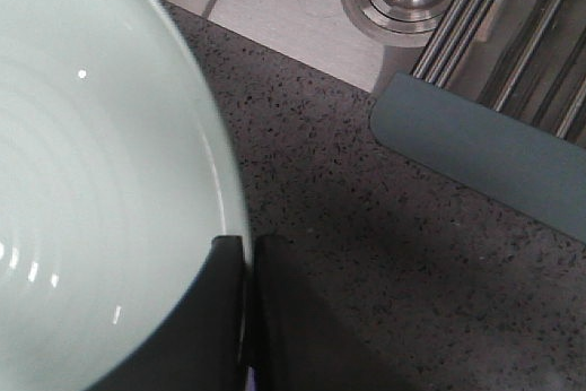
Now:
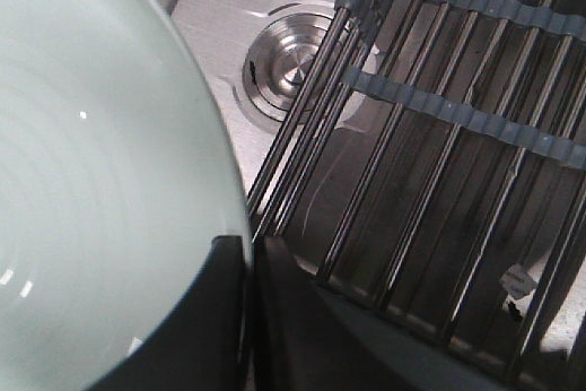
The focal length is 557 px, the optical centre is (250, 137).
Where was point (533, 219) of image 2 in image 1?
out of view
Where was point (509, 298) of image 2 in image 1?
out of view
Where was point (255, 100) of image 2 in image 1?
[366, 10]
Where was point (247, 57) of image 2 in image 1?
out of view
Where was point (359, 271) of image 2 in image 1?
hidden
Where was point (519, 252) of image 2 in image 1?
out of view
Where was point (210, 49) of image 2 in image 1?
out of view
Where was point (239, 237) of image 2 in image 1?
on the gripper
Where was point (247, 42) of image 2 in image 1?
out of view
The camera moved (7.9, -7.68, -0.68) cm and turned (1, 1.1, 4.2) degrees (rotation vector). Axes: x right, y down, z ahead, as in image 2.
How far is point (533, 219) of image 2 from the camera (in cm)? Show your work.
Same point in image 1: out of view, so can't triangulate
Depth by eye ≈ 40.9 cm
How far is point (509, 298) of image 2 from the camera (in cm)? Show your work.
Same point in image 1: out of view, so can't triangulate
Depth by eye ≈ 39.7 cm
